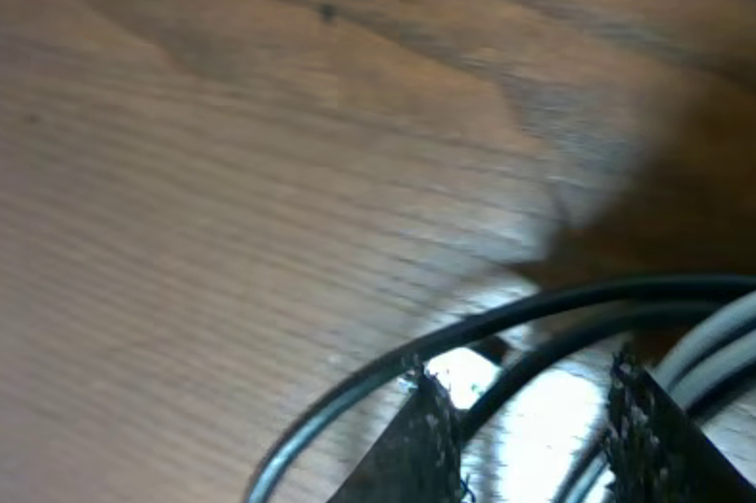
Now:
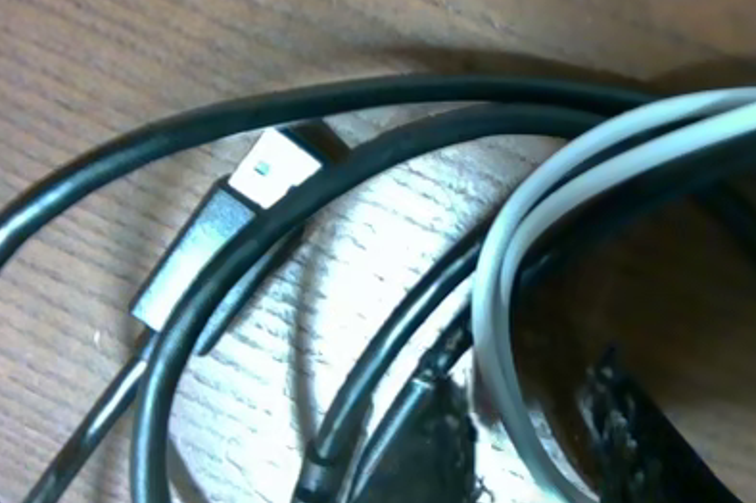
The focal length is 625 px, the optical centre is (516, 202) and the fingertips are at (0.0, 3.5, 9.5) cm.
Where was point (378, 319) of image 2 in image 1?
[552, 481]
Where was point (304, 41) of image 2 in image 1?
[461, 264]
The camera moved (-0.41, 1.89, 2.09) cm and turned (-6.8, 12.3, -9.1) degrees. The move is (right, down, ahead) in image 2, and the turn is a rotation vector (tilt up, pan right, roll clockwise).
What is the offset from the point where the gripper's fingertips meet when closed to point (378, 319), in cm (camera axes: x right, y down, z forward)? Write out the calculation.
In image 1: (552, 481)
Lens distortion: small
Corrected for the turn = (552, 481) rotated by (6.8, -12.3, 9.1) degrees = (381, 392)
Shift in y = 392 - 319 = 73 px
Pixels from centre = 392 - 202 = 190 px
Depth = (focal length · move down - pixels from centre · move ahead) / shift = (625 · 1.89 - 190 · 2.09) / 73 = (1181.25 - 397.1) / 73 = 784.15 / 73 = 10.7 cm
Right of the camera = (x - centre x) · depth / focal length = (378 - 516) · 10.7 / 625 = -2.4 cm
Down from the camera = (y - centre y) · depth / focal length = (319 - 202) · 10.7 / 625 = 2.0 cm
Offset = (right, down, depth) - fingertips = (-2.4, 2.0, 10.7) - (0.0, 3.5, 9.5) = (-2.4, -1.5, 1.2) cm
Between the fingers? no
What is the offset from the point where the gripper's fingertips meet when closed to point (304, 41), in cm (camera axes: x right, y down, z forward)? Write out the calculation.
In image 1: (461, 264)
Lens distortion: small
Corrected for the turn = (461, 264) rotated by (6.8, -12.3, 9.1) degrees = (318, 170)
Shift in y = 170 - 41 = 129 px
Pixels from centre = 170 - 202 = -32 px
Depth = (focal length · move down - pixels from centre · move ahead) / shift = (625 · 1.89 - (-32) · 2.09) / 129 = (1181.25 - (-66.88)) / 129 = 1248.13 / 129 = 9.7 cm
Right of the camera = (x - centre x) · depth / focal length = (304 - 516) · 9.7 / 625 = -3.3 cm
Down from the camera = (y - centre y) · depth / focal length = (41 - 202) · 9.7 / 625 = -2.5 cm
Offset = (right, down, depth) - fingertips = (-3.3, -2.5, 9.7) - (0.0, 3.5, 9.5) = (-3.3, -6.0, 0.2) cm
Between the fingers? no
